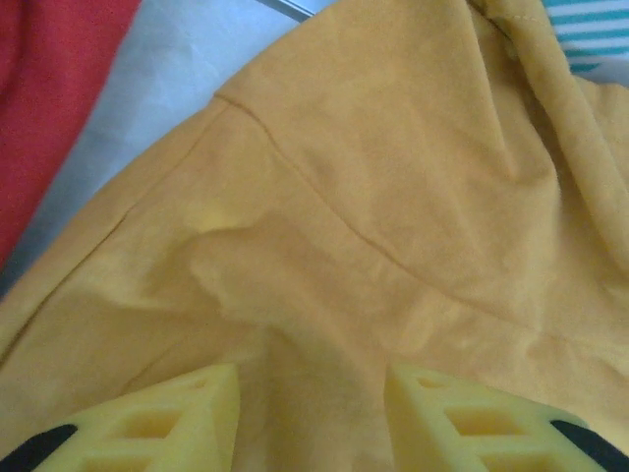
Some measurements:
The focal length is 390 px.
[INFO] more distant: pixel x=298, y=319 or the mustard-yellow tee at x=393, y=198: The mustard-yellow tee at x=393, y=198.
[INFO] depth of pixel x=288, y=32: 11.5 cm.
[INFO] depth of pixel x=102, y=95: 9.7 cm.
